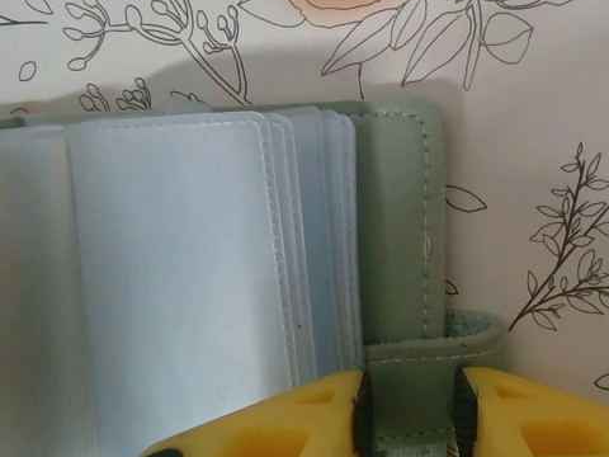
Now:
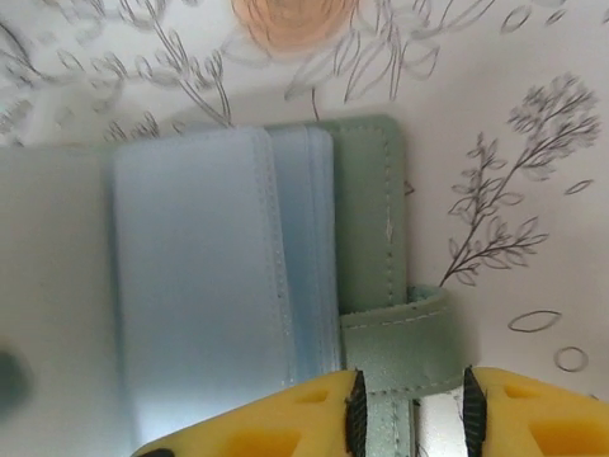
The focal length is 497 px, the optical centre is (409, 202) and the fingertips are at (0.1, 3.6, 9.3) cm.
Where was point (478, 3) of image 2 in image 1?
out of view
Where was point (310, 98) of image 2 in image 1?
[355, 76]
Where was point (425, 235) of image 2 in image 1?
[496, 263]
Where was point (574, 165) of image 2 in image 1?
out of view
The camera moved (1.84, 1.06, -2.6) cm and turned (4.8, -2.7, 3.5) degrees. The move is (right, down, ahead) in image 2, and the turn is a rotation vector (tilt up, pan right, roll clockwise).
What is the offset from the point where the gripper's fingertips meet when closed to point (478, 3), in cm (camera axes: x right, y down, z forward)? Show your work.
Same point in image 1: out of view, so can't triangulate
Depth ~ 11.4 cm
Right of the camera = (x - centre x) * depth / focal length = (478 - 409) * 11.4 / 497 = 1.6 cm
Down from the camera = (y - centre y) * depth / focal length = (3 - 202) * 11.4 / 497 = -4.6 cm
From the fingertips = (right, down, depth) - fingertips = (1.6, -4.6, 11.4) - (0.1, 3.6, 9.3) = (1.5, -8.2, 2.1) cm
Would the fingertips close on that exact spot? no
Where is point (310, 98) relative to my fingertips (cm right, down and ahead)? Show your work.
Same point in image 1: (355, 76)
Lens distortion: small
With the camera's turn undone = (355, 76) rotated by (-4.8, 2.7, -3.5) degrees = (373, 123)
Shift in x = 373 - 310 = 63 px
Pixels from centre = 373 - 409 = -36 px
Depth = (focal length * move right - pixels from centre * move ahead) / shift = (497 * 1.84 - (-36) * (-2.6)) / 63 = (914.48 - 93.6) / 63 = 820.88 / 63 = 13.0 cm
Right of the camera = (x - centre x) * depth / focal length = (310 - 409) * 13.0 / 497 = -2.6 cm
Down from the camera = (y - centre y) * depth / focal length = (98 - 202) * 13.0 / 497 = -2.7 cm
From the fingertips = (right, down, depth) - fingertips = (-2.6, -2.7, 13.0) - (0.1, 3.6, 9.3) = (-2.7, -6.3, 3.7) cm
Would the fingertips close on that exact spot? no
